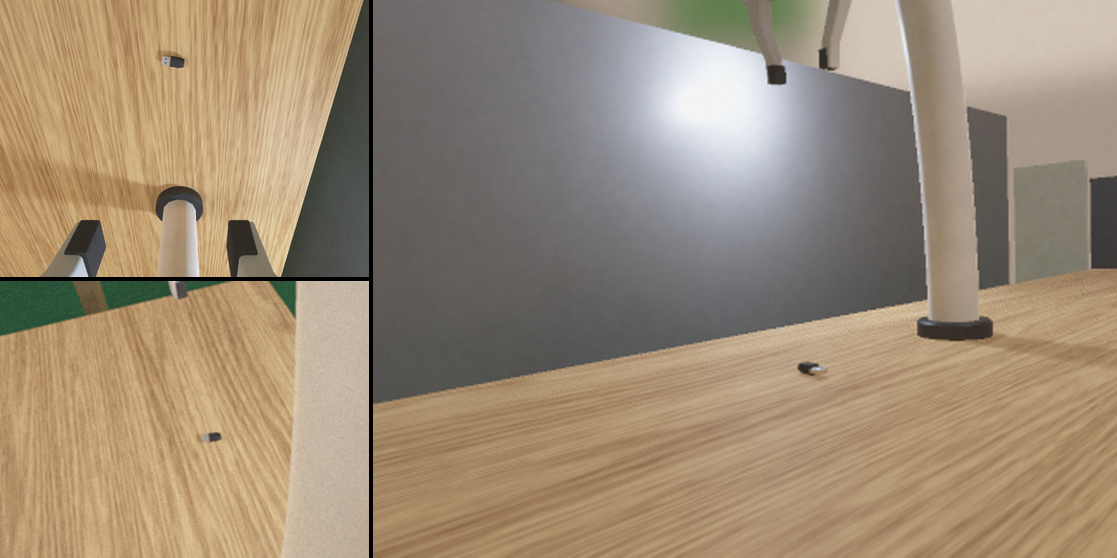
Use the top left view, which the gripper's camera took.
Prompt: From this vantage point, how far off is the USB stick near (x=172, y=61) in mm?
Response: 339 mm or so.

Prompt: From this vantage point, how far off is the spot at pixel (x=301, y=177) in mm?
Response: 454 mm or so.

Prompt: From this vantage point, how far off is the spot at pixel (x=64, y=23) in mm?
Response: 325 mm or so.

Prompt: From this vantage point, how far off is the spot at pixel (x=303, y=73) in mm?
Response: 358 mm or so.

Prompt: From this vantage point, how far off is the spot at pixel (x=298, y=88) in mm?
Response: 368 mm or so.

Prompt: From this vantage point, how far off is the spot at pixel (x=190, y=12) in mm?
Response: 318 mm or so.

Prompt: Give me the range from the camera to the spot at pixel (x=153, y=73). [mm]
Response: It's roughly 358 mm from the lens.

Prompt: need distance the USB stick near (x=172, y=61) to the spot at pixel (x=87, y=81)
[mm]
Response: Just about 128 mm.

